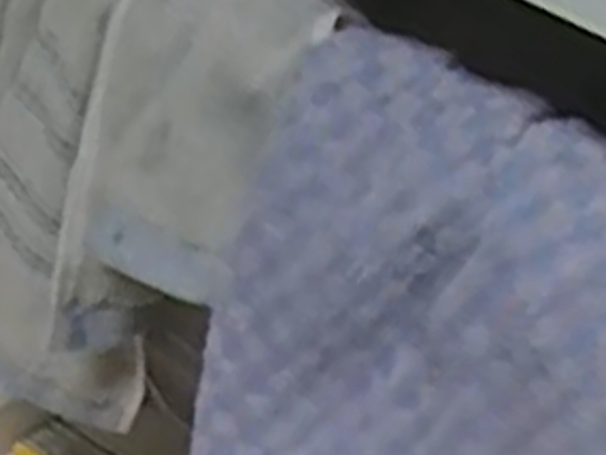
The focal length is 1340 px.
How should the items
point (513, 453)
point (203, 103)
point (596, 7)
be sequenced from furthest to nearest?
point (203, 103) > point (513, 453) > point (596, 7)

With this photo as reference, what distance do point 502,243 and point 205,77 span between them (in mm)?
118

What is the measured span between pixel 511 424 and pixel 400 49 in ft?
0.390

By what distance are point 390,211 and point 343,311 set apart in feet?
0.126

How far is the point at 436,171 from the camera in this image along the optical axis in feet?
1.288

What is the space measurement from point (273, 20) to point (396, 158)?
0.234ft

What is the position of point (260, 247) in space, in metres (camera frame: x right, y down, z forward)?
(-0.014, 0.007, 0.432)

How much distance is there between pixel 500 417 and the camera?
1.298ft

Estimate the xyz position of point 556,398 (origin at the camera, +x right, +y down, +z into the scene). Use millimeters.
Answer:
(69, 47, 375)

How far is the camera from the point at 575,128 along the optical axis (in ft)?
1.293

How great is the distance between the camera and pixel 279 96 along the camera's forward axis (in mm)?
433

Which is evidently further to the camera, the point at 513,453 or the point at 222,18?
the point at 222,18

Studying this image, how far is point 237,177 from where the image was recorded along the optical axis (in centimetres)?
44.7

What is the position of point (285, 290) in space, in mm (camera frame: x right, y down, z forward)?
(-5, 20, 424)

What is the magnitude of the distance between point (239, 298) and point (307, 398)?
39 mm

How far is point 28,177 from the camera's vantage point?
53.5 cm

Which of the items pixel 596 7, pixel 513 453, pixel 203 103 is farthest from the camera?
pixel 203 103

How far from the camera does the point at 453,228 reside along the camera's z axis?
15.51 inches

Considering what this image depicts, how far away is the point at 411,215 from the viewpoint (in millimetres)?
396

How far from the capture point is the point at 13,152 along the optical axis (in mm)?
541

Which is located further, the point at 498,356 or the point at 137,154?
the point at 137,154
